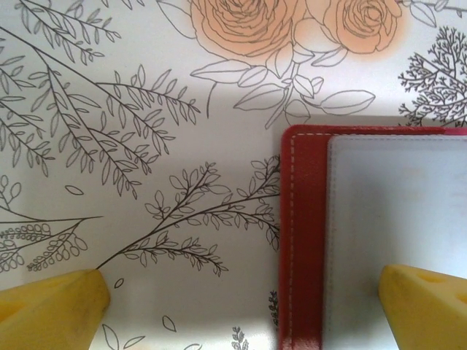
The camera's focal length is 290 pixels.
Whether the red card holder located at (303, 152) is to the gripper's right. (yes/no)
Yes.
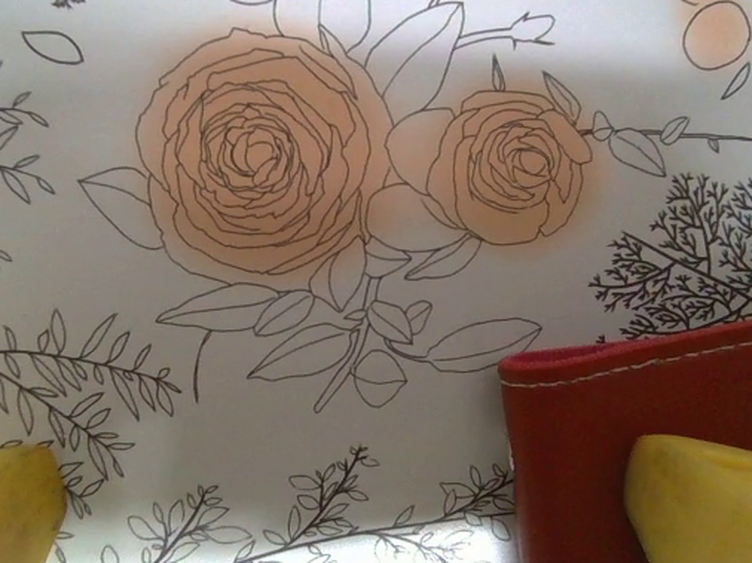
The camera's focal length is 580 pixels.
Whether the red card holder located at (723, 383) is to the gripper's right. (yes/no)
Yes.
